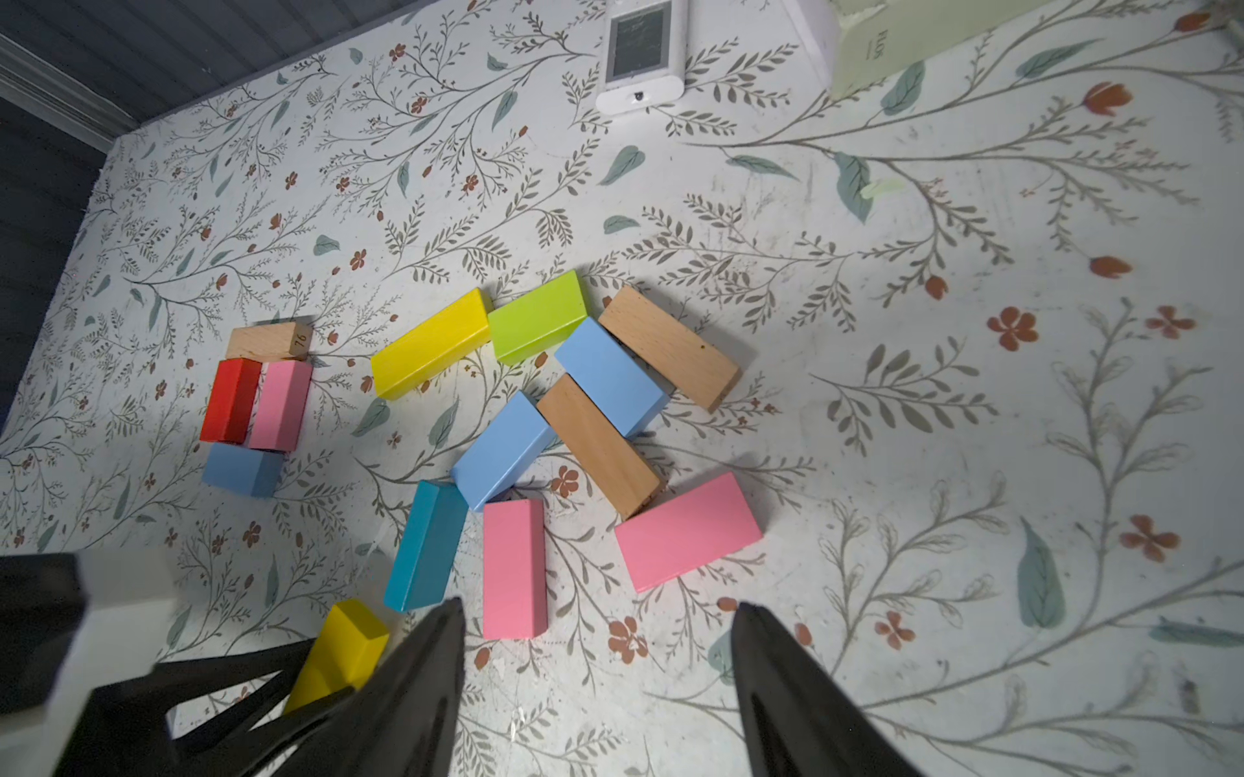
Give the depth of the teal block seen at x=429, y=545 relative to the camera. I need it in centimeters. 22.9
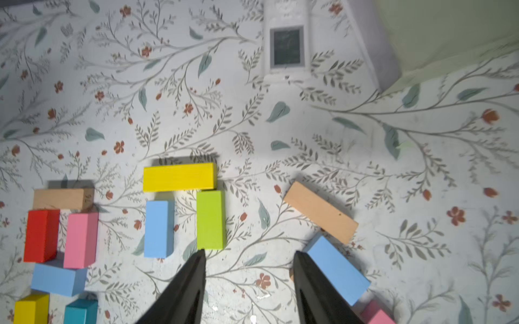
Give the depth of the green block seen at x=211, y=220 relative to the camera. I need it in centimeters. 20.5
